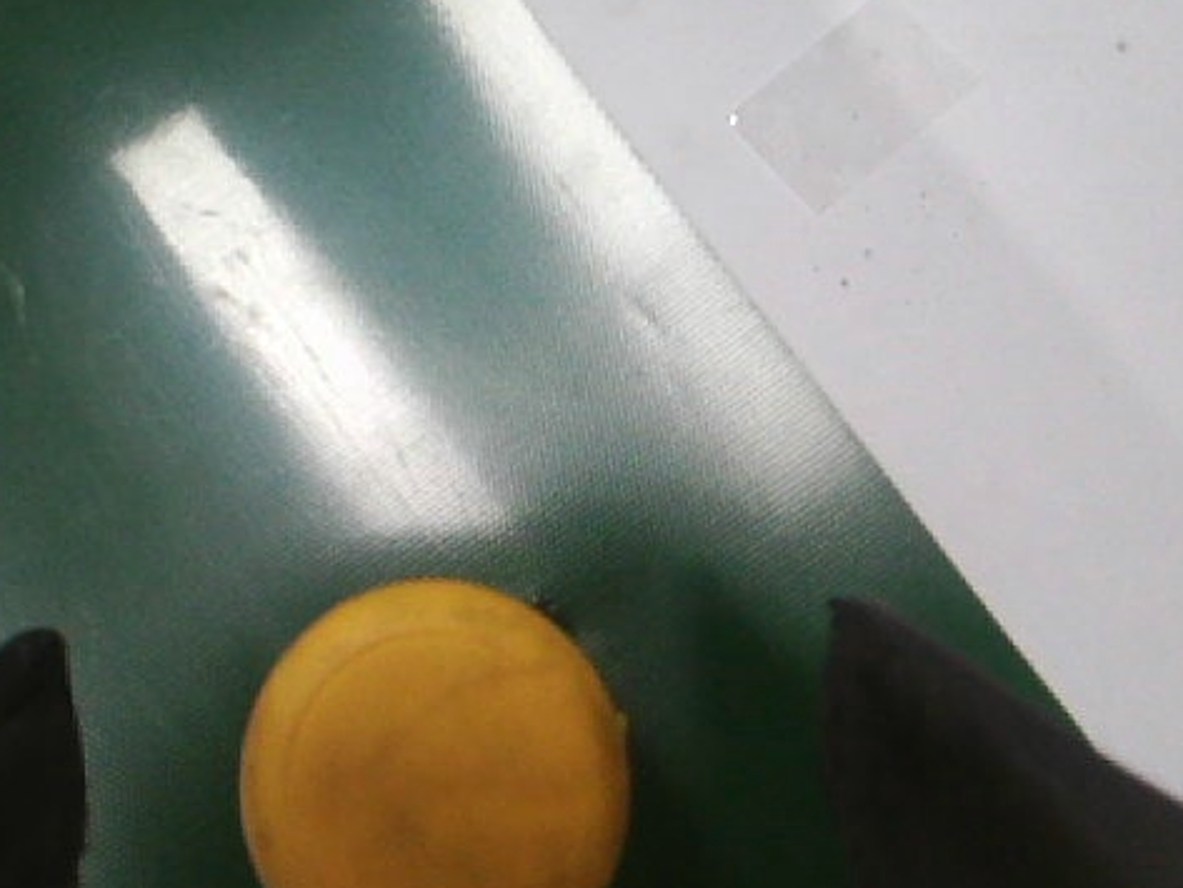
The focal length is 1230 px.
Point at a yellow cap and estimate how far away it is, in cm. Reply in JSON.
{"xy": [431, 784], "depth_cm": 13.3}
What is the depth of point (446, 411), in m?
0.198
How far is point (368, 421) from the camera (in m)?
0.198
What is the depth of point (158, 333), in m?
0.201
